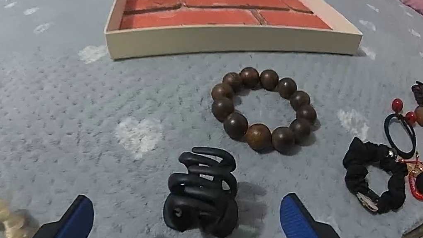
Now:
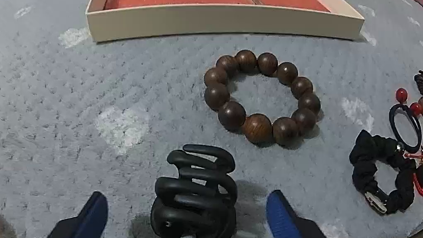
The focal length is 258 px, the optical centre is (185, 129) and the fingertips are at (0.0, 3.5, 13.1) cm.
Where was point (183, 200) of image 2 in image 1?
[191, 191]
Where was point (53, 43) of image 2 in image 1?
[73, 59]
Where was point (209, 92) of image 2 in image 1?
[216, 104]
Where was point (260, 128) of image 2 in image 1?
[260, 136]
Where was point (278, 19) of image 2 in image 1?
[280, 38]
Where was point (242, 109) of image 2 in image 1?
[245, 119]
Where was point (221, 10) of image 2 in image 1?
[227, 30]
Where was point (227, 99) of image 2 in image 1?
[232, 111]
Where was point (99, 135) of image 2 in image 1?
[118, 142]
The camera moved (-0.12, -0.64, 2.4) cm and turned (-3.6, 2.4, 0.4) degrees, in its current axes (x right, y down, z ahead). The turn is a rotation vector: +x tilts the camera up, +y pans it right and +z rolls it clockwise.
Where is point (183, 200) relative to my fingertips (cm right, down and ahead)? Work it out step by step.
Same point in image 1: (191, 191)
Lens distortion: small
Corrected for the turn = (191, 191) rotated by (3.6, -2.4, -0.4) degrees = (181, 174)
Parallax in y = 174 - 200 = -26 px
Pixels from centre = 174 - 129 = 45 px
Depth = (focal length * move down - pixels from centre * move ahead) / parallax = (258 * (-0.64) - 45 * 2.4) / (-26) = (-165.12 - 108) / (-26) = -273.12 / (-26) = 10.5 cm
Right of the camera = (x - centre x) * depth / focal length = (183 - 185) * 10.5 / 258 = -0.1 cm
Down from the camera = (y - centre y) * depth / focal length = (200 - 129) * 10.5 / 258 = 2.9 cm
Offset = (right, down, depth) - fingertips = (-0.1, 2.9, 10.5) - (0.0, 3.5, 13.1) = (-0.1, -0.6, -2.6) cm
Between the fingers? maybe
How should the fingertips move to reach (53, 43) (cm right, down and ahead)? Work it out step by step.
Same point in image 1: (73, 59)
Lens distortion: too large to triangulate
Depth by eye ≈ 24.8 cm
Right of the camera ≈ -14.7 cm
Down from the camera ≈ -9.5 cm
Offset = (right, down, depth) - fingertips = (-14.7, -9.5, 24.8) - (0.0, 3.5, 13.1) = (-14.7, -13.0, 11.7) cm
Between the fingers? no
